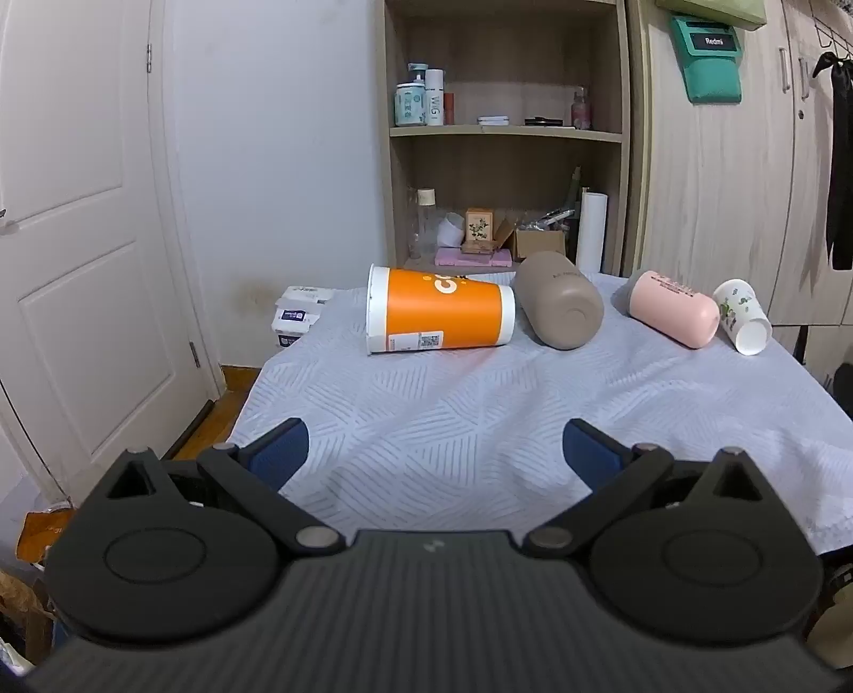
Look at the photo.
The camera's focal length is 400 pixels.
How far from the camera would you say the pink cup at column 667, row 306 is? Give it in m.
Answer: 0.380 m
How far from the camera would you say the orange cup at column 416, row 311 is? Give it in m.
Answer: 0.348 m
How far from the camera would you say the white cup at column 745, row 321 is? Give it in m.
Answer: 0.343 m
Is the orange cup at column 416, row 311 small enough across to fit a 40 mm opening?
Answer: nope
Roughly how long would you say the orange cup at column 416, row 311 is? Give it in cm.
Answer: 13.5 cm
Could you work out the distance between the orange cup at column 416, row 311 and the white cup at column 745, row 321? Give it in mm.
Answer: 365 mm
